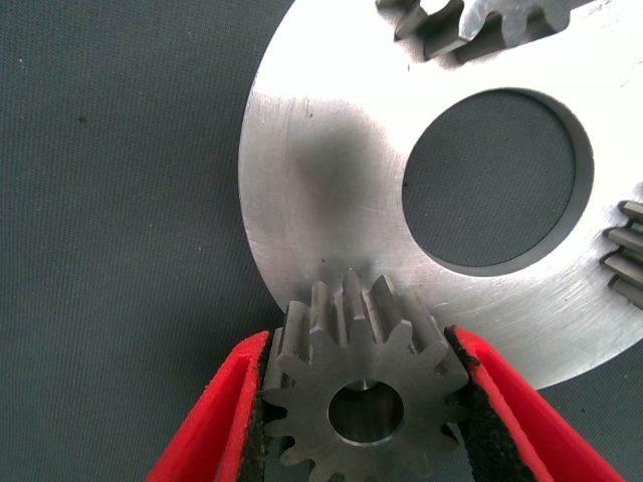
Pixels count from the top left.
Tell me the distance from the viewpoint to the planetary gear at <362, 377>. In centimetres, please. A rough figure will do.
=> 7
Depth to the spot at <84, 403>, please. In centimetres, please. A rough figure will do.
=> 13
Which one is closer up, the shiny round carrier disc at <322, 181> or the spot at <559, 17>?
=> spot at <559, 17>
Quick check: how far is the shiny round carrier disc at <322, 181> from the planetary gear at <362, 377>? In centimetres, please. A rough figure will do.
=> 5
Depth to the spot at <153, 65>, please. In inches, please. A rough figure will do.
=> 4
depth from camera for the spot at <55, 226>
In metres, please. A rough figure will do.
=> 0.11
